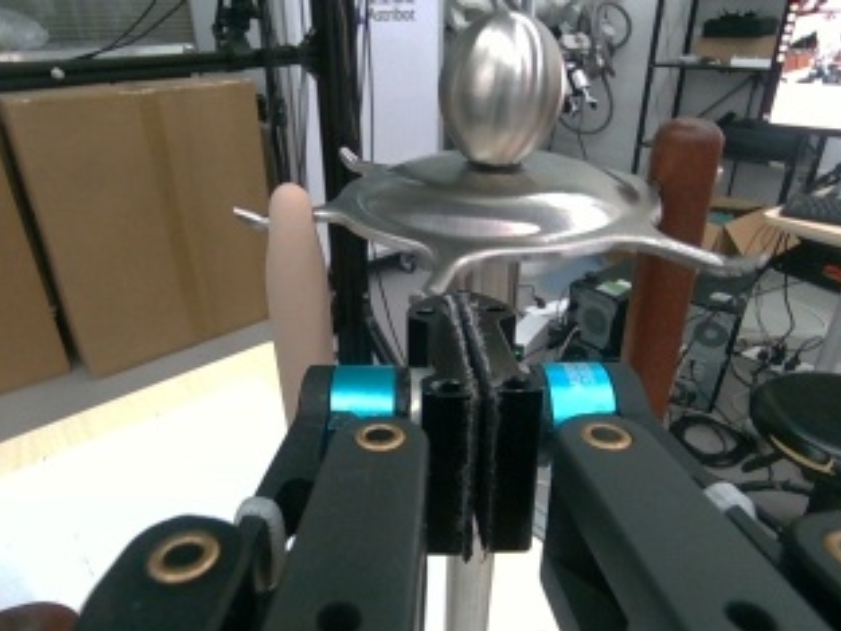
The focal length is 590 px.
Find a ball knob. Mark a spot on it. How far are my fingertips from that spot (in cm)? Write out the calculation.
Where the fingertips would meet: at (442, 354), depth ≈ 11.2 cm
Ball knob: at (503, 87), depth ≈ 14.0 cm
Ahead = object depth − fingertip depth = 14.0 − 11.2 = 2.8 cm
Right of the fingertips ≈ 1.7 cm
Down from the fingertips ≈ -6.3 cm
Straight-line distance = √(ahead² + right² + down²) = √(2.8² + 1.7² + (-6.3)²) = 7.1 cm
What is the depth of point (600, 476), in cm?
6.3
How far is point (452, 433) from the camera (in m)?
0.082
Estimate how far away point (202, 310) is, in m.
2.145
